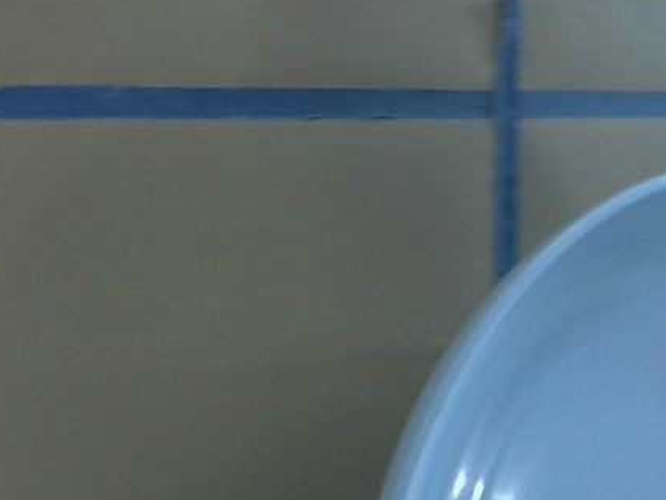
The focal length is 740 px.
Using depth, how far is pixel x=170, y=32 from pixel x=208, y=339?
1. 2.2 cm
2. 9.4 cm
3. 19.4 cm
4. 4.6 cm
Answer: 2. 9.4 cm
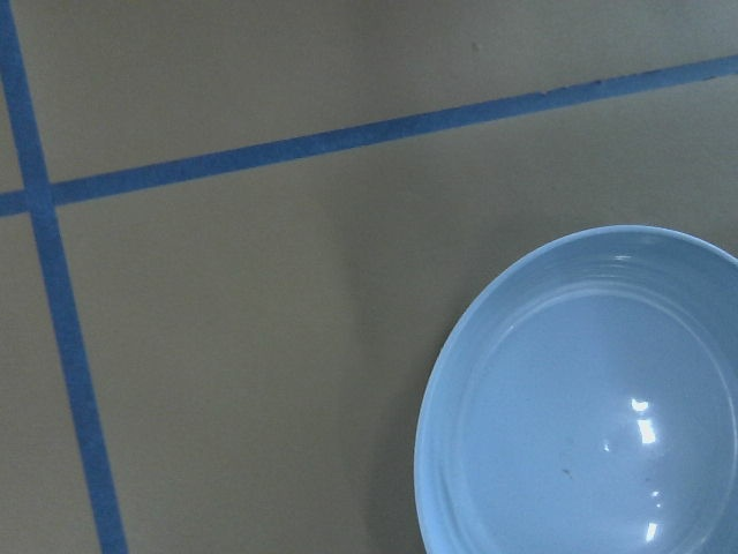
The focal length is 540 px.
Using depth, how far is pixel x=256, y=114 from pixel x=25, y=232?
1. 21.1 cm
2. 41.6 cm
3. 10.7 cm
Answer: 3. 10.7 cm
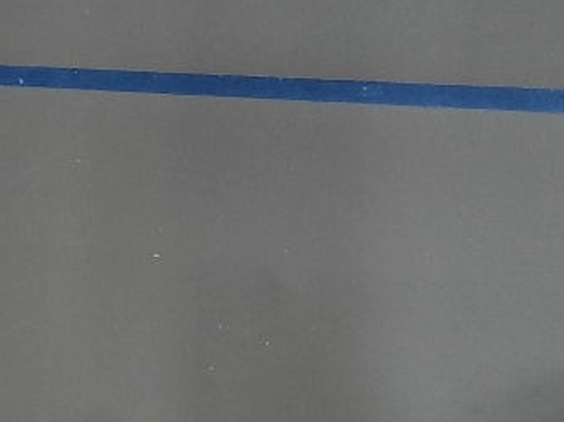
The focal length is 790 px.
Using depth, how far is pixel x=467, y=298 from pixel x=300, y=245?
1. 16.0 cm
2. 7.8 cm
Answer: 2. 7.8 cm
